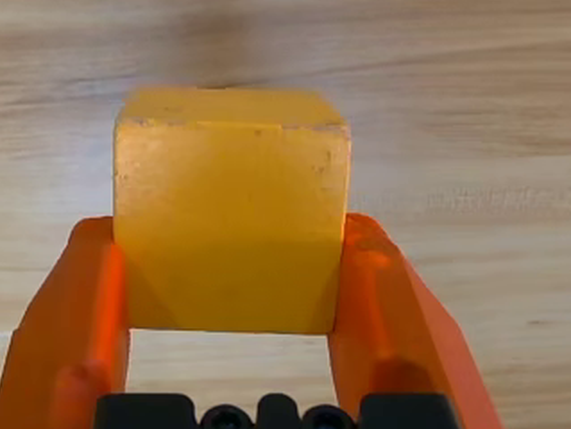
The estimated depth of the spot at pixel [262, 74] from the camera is 26.4 cm.
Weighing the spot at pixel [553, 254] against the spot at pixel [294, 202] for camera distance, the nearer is the spot at pixel [294, 202].
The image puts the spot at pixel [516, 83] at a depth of 27.6 cm.
